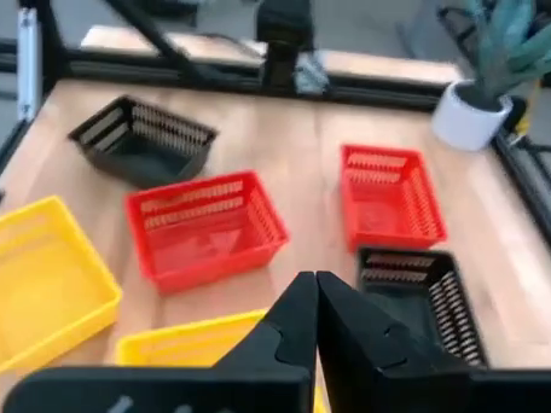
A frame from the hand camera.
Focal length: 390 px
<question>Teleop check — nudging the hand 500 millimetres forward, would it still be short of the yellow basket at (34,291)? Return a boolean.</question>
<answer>False</answer>
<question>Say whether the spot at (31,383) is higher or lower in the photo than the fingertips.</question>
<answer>The spot at (31,383) is lower in the photo.</answer>
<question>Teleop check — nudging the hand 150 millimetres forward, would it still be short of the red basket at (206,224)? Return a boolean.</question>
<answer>True</answer>
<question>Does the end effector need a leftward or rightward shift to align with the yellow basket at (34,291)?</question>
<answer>Pretty sure it's left.</answer>
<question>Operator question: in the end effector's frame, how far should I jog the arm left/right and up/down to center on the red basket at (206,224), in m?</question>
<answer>The gripper should go 0.09 metres left and 0.11 metres down.</answer>
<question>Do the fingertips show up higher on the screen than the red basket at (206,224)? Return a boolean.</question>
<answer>False.</answer>
